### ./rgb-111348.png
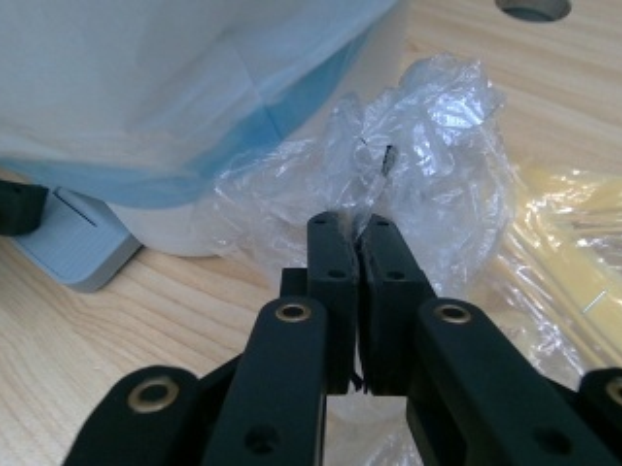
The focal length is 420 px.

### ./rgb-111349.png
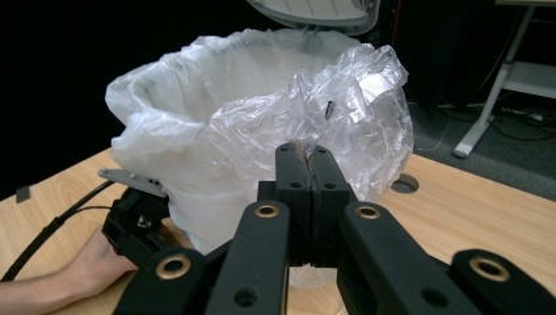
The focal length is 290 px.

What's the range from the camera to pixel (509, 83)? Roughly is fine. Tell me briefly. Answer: Close to 1.48 metres.
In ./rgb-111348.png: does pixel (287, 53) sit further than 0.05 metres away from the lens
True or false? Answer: True
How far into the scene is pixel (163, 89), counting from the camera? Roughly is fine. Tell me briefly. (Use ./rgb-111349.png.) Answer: The depth is 0.29 metres.
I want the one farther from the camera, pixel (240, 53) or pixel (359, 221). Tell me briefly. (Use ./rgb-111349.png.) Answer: Pixel (240, 53).
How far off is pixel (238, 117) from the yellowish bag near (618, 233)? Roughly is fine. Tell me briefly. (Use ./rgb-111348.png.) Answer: My estimate is 0.16 metres.
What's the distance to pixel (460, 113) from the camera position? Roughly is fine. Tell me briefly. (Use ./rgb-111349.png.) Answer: Roughly 1.81 metres.
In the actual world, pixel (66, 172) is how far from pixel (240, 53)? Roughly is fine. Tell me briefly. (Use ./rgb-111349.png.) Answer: They're about 0.46 metres apart.
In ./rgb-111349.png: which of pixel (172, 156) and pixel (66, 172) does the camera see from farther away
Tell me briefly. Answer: Looks like pixel (66, 172).
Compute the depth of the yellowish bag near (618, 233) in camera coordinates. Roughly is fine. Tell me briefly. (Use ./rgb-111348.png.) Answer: Around 0.17 metres.
